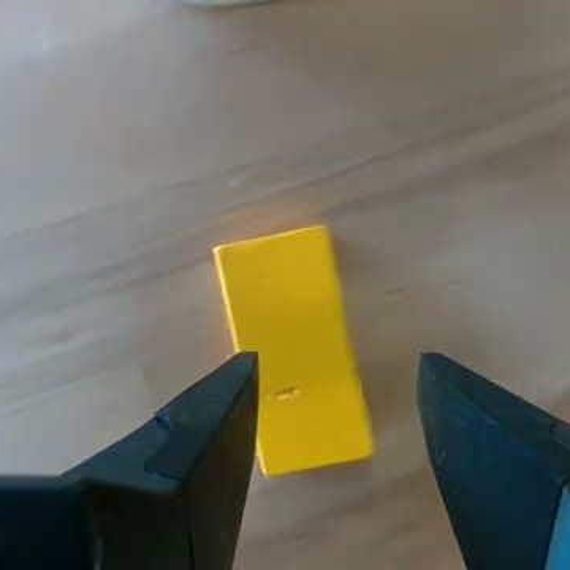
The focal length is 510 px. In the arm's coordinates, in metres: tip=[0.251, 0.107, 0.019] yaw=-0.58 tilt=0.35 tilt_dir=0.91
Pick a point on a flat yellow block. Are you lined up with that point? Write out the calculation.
Flat yellow block: at (290, 349)
Where the gripper would land: (338, 365)
Offset right in the image ≈ -0.011 m
Offset up in the image ≈ 0.005 m
Image right, in the arm's axes = (cos(yaw), sin(yaw)) = (cos(-0.58), sin(-0.58)) = (0.836, -0.548)
Image up, in the arm's axes = (-sin(yaw), cos(yaw)) = (0.548, 0.836)
Move = offset right * image right + offset up * image up = -0.011 * (0.836, -0.548) + 0.005 * (0.548, 0.836) = (-0.006, 0.010) m
Goal = tip + move = (0.251, 0.107) + (-0.006, 0.010) = (0.245, 0.117) m
Distance to move = sqrt((-0.006)^2 + 0.010^2) = 0.012 m
Lined up (within 0.02 m)? 0.012 < 0.02, so yes
